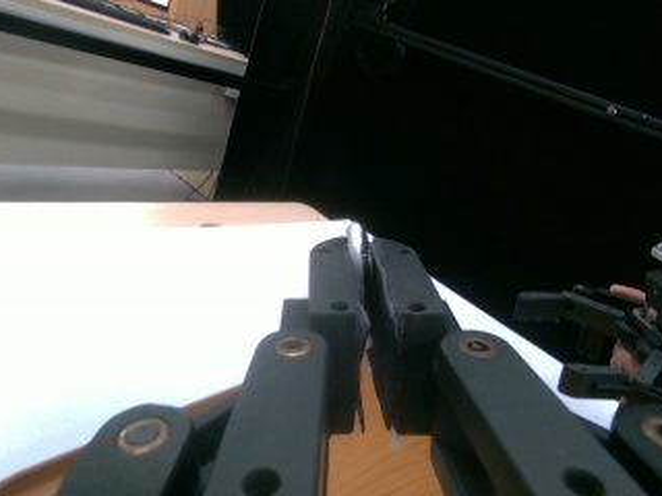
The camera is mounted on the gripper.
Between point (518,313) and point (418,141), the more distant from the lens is point (418,141).
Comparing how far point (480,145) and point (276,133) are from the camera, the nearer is point (480,145).
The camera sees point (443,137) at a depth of 5 ft.
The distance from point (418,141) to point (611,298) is 4 ft.
